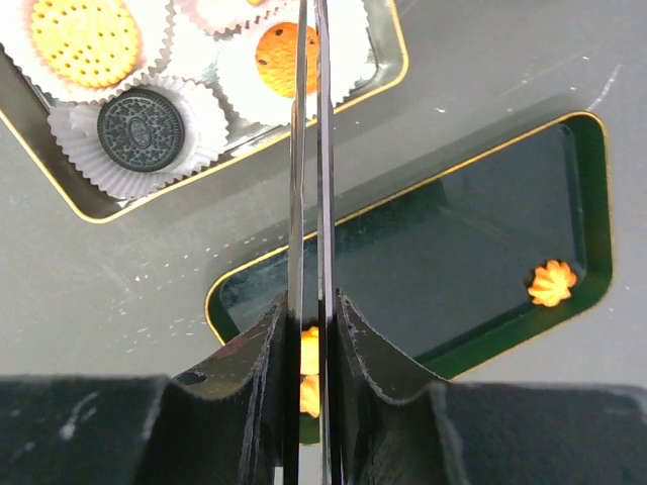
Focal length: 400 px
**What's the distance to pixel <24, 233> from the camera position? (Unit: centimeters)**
The range from the camera to pixel <24, 233> is 24.6 centimeters.

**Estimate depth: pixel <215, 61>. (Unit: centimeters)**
From the viewpoint of this photo, pixel <215, 61> is 20.9 centimeters away.

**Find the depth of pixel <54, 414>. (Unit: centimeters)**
The camera is separated from pixel <54, 414> by 3.2 centimeters.

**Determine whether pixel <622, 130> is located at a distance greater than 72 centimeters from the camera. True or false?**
false

